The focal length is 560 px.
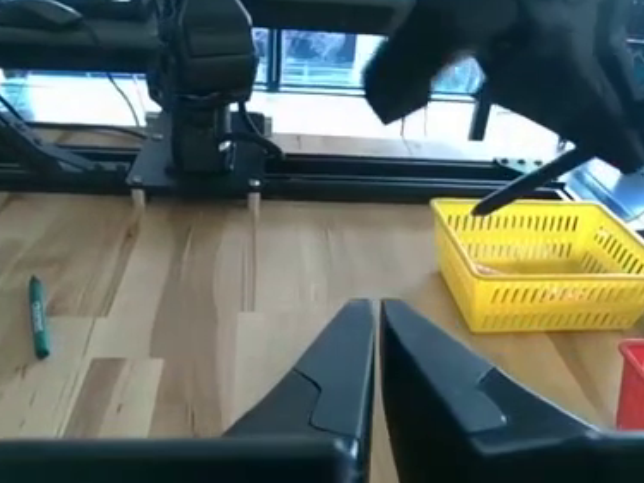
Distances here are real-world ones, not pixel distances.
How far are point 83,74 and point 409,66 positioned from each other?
700 mm

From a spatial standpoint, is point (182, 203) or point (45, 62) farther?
point (45, 62)

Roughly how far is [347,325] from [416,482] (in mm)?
25

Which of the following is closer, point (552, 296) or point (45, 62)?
point (552, 296)

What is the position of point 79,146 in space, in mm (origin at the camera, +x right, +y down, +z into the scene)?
(-254, -100, 582)

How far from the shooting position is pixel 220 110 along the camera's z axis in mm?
510

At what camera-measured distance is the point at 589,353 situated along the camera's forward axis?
388 millimetres

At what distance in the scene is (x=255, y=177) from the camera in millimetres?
530

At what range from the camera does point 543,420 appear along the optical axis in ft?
0.201

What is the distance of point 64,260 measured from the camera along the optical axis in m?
0.433

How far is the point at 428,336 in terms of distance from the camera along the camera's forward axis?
0.086 meters

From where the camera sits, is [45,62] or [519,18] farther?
[45,62]

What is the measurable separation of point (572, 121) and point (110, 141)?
0.503 metres

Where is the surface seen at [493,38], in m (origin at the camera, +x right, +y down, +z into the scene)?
(0.078, -0.092, 0.249)

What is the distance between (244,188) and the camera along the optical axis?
0.519m

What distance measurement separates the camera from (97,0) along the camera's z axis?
0.860 metres

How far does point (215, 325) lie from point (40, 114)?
46.1 cm

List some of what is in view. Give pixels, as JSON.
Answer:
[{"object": "yellow bin", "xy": [550, 265]}, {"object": "pen", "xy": [531, 184]}]
